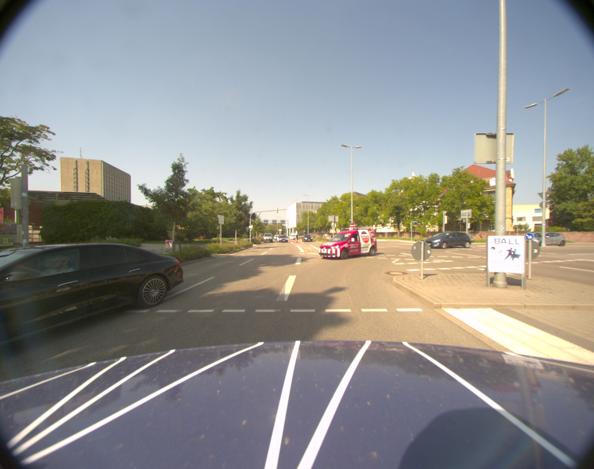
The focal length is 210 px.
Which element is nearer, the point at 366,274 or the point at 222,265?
the point at 366,274

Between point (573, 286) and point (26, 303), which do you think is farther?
point (573, 286)

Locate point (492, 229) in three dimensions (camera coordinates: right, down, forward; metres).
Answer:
(56.26, -2.24, 60.52)

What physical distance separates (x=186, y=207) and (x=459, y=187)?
206 feet

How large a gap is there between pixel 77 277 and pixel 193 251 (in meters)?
10.4

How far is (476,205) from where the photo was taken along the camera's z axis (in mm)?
52598

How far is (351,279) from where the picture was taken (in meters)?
7.55

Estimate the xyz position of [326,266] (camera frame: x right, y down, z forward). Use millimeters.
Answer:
(1442, 1489, 10592)

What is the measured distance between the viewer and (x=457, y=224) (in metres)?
57.0

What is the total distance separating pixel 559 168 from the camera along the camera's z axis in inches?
2126

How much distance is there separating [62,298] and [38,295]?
0.25m

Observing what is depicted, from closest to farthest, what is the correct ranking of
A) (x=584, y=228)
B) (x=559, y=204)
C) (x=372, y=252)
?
(x=372, y=252) < (x=584, y=228) < (x=559, y=204)

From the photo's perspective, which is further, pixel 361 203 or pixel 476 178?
pixel 361 203

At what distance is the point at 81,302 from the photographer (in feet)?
10.9

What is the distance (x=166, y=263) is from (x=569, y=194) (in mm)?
84646

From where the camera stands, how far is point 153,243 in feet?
97.1

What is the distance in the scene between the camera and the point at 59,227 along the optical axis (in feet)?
87.3

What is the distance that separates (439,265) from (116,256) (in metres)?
12.2

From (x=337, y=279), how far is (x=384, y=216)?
207ft

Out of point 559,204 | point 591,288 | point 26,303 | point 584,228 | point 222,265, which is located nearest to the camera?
point 26,303

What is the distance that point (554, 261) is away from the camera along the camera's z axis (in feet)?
34.5

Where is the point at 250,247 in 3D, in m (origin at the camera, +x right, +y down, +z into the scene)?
(-6.20, 1.38, 27.28)

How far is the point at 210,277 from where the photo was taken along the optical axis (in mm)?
8510
